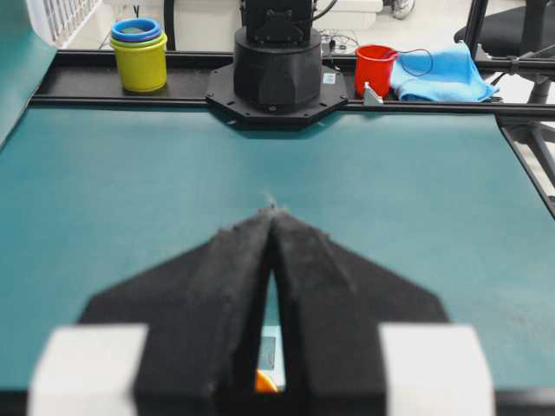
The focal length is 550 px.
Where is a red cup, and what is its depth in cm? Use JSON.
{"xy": [375, 68], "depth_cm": 86.9}
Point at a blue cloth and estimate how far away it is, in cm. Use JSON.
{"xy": [434, 73], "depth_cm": 93.2}
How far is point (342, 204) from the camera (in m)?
0.637
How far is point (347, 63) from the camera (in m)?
0.975
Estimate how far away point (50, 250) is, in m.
0.558
